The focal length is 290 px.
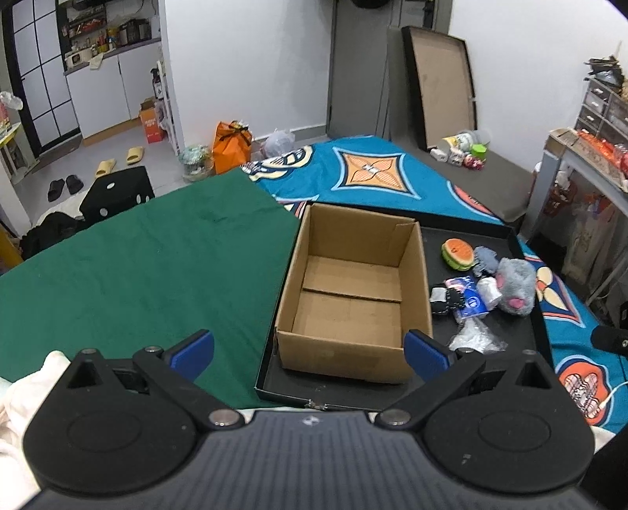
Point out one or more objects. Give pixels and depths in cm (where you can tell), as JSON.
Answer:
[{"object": "grey door", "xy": [353, 67], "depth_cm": 131.3}, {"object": "pale floor", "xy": [59, 173]}, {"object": "framed board", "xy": [440, 86], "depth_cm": 76.8}]

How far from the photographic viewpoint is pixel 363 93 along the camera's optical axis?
1.353 meters

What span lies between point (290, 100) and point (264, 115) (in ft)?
0.589

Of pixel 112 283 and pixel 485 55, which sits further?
pixel 485 55

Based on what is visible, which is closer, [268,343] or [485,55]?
[268,343]

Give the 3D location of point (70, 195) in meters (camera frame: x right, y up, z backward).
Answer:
(-1.514, 0.421, -1.351)

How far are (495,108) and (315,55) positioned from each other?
1.059 meters

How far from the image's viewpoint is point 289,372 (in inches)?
12.56

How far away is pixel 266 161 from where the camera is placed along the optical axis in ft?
2.183

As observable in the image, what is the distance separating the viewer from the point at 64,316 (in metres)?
0.365

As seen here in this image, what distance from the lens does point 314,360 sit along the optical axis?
280 millimetres

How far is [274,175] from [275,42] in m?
1.117

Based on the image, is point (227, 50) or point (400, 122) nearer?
point (400, 122)

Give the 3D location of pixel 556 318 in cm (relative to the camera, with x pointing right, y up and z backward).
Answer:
(43.4, -10.0, -36.6)

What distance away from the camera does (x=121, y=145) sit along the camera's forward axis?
69.00 inches

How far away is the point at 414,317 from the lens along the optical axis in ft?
1.039

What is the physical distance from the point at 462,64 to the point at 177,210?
3.496 feet

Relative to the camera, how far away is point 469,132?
0.792m
